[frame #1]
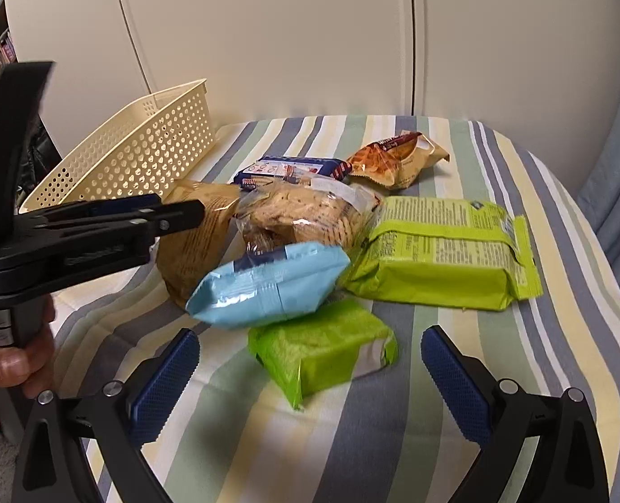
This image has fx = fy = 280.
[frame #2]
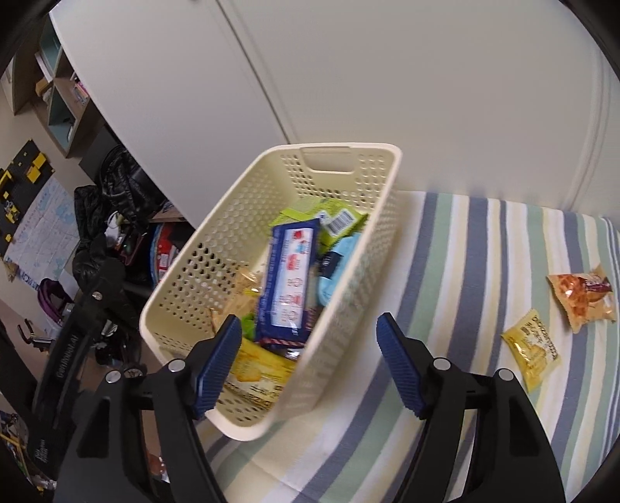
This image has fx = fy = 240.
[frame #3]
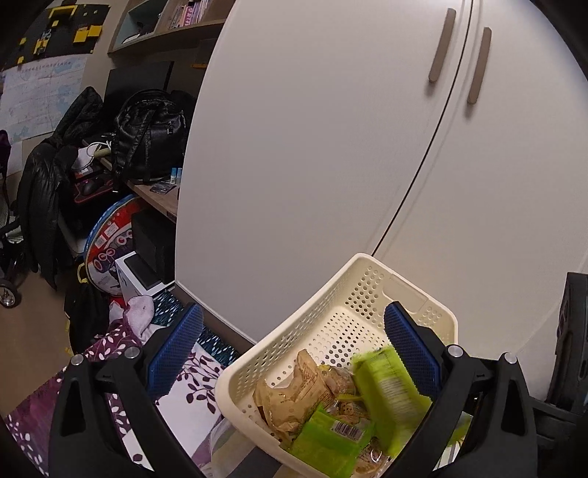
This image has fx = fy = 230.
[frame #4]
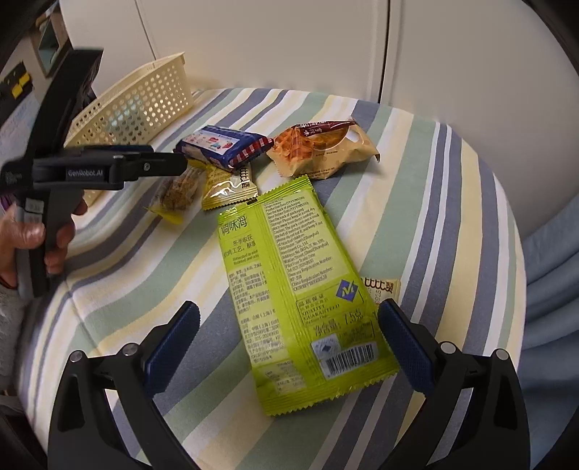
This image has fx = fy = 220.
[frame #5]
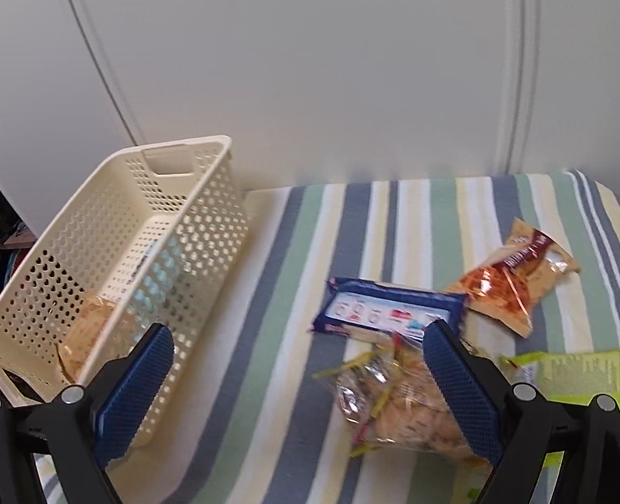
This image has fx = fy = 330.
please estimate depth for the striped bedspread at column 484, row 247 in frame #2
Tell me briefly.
Approximately 0.230 m.

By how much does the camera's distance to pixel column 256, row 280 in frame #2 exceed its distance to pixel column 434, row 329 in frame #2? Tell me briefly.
The gap is 0.072 m.

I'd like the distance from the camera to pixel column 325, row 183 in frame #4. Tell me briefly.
That's 0.201 m.

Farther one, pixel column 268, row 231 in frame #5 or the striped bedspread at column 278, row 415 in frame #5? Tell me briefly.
The more distant is pixel column 268, row 231 in frame #5.

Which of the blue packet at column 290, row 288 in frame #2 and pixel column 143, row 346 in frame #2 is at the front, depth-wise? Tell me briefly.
The nearer one is the blue packet at column 290, row 288 in frame #2.

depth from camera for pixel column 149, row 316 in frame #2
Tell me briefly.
0.212 m or so.

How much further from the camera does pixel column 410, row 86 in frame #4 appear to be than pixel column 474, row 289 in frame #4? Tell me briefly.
Pixel column 410, row 86 in frame #4 sits 0.075 m further back.

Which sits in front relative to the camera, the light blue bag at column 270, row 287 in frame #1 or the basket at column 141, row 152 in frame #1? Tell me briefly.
The light blue bag is closer.

